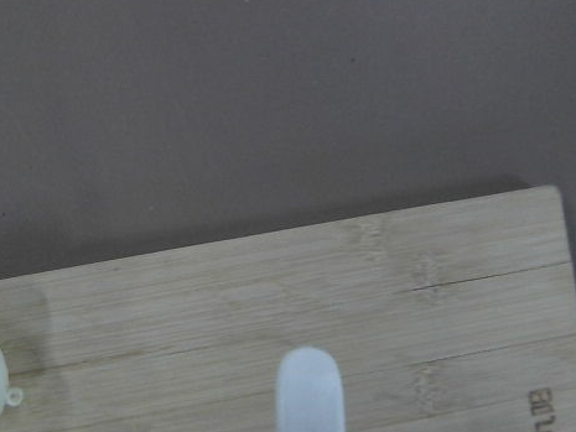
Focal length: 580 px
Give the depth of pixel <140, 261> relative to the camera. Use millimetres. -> 231 mm
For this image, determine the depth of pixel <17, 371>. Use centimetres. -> 22.3 cm
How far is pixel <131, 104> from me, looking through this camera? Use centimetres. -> 25.0 cm
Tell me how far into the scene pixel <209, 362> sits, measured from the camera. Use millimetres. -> 230 mm
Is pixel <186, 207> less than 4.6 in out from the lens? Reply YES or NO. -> NO
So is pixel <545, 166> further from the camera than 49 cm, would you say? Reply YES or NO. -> NO
